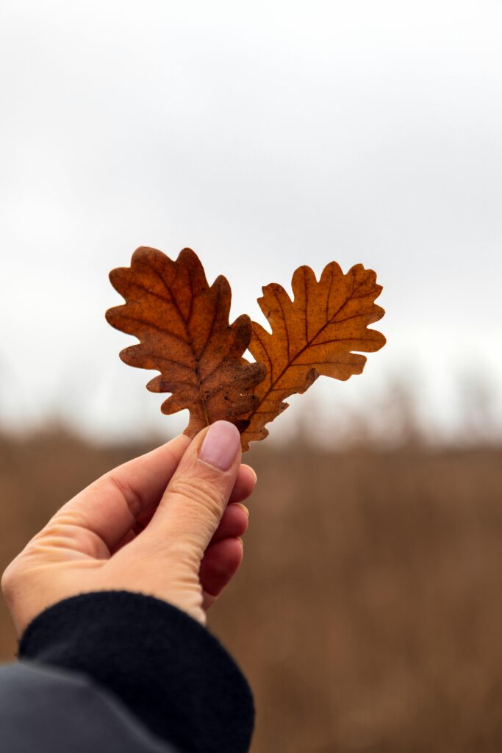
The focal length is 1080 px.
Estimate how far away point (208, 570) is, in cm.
42.5
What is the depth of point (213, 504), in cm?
36.2
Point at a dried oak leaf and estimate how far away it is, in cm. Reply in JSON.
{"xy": [186, 337], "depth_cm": 37.7}
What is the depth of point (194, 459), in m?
0.370
